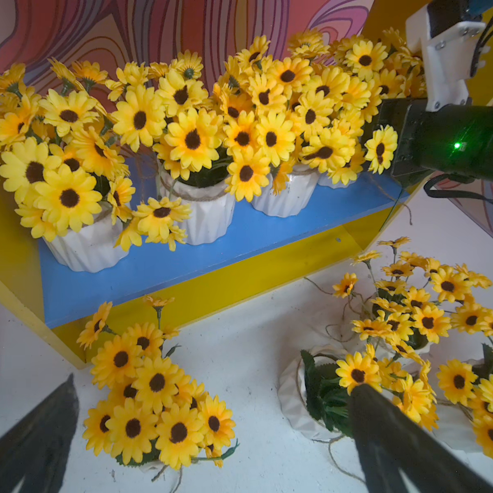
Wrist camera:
left or right to line up w/ the small white ribbed sunflower pot seen at [304, 423]? Answer: Right.
Which vertical adjustment, up or down in the camera picture, aims the jaws straight at the small white ribbed sunflower pot seen at [304, 423]? Answer: Down.
